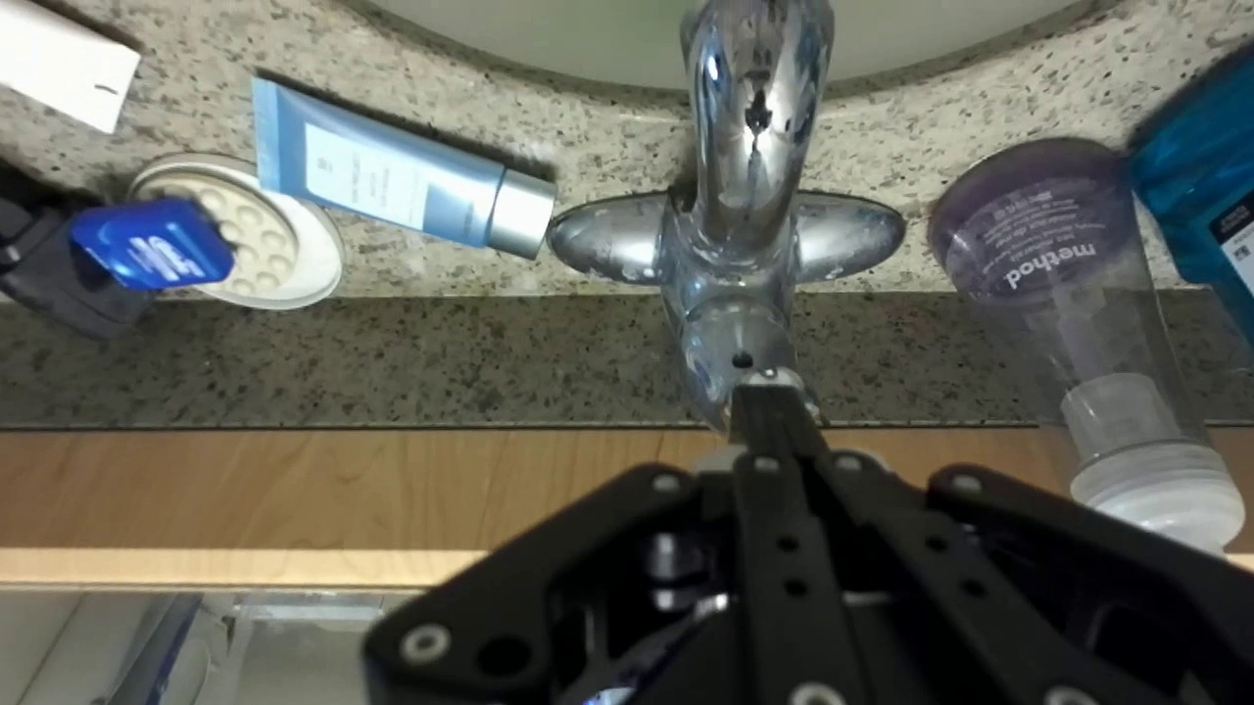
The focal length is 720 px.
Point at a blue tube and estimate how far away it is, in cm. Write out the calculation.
Pixel: (381, 170)
Opposite edges: (255, 128), (545, 235)
Size in the image = sqrt((545 - 255)^2 + (235 - 128)^2) = 309 px
True size: about 11.9 cm
Depth = focal length * true size / size in the image = 720 * 11.9 / 309 = 27.7 cm
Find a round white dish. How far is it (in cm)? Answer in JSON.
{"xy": [323, 260], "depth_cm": 34.1}
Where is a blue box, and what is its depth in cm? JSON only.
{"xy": [153, 245], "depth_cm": 29.7}
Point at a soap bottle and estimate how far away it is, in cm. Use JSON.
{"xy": [1062, 285], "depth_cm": 26.2}
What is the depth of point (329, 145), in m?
0.279
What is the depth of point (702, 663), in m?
0.085
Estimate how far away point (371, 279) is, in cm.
35.8
